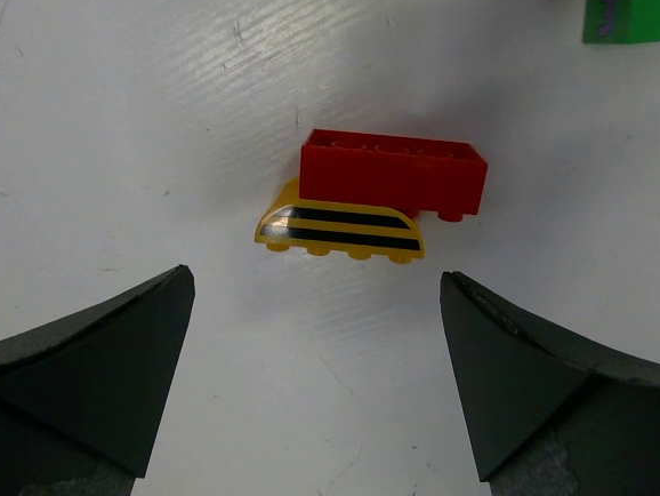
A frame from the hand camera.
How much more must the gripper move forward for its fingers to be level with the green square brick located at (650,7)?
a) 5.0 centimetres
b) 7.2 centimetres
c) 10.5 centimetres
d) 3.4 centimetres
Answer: a)
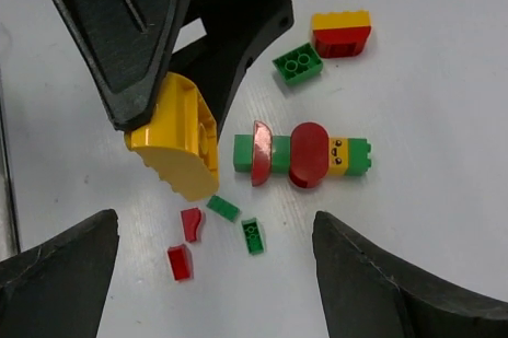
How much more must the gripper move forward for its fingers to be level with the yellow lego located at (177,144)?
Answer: 2.1 centimetres.
